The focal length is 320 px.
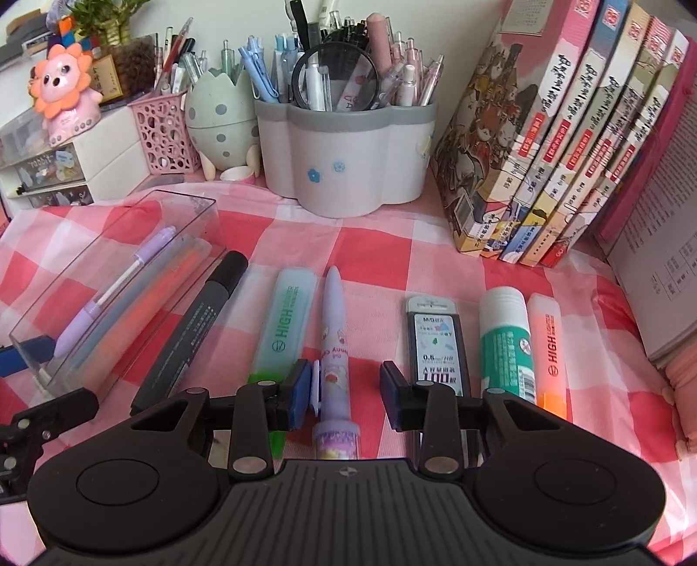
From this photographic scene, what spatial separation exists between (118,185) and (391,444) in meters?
0.358

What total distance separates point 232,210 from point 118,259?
0.110m

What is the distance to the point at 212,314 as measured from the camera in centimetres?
17.9

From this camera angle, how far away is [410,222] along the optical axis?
0.251m

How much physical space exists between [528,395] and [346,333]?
0.100 m

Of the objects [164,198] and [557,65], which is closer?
[557,65]

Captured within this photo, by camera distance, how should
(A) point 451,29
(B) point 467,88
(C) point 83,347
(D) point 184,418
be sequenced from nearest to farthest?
1. (D) point 184,418
2. (C) point 83,347
3. (A) point 451,29
4. (B) point 467,88

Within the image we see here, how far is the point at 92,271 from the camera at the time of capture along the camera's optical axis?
21.3 cm

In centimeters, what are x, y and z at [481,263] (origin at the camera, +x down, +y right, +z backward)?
(-2.4, 10.0, -22.9)

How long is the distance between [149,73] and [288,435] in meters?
0.404

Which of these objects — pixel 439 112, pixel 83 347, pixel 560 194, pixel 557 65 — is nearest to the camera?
pixel 557 65

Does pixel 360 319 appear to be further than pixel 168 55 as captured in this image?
No

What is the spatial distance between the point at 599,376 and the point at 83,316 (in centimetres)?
33.4

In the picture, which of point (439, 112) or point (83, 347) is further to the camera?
point (439, 112)

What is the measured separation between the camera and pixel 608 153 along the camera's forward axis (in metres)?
0.146

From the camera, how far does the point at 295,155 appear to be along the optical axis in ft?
0.748

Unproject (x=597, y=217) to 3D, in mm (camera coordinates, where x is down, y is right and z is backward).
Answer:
(-75, 239, -238)

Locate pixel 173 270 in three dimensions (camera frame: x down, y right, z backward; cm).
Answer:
(-1.6, -11.6, -19.4)

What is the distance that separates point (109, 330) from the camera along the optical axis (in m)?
0.161

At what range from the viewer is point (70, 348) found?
15.0 centimetres

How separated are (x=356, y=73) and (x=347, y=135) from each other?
0.165 feet

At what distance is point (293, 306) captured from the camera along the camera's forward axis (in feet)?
0.594

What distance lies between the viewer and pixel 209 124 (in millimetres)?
248
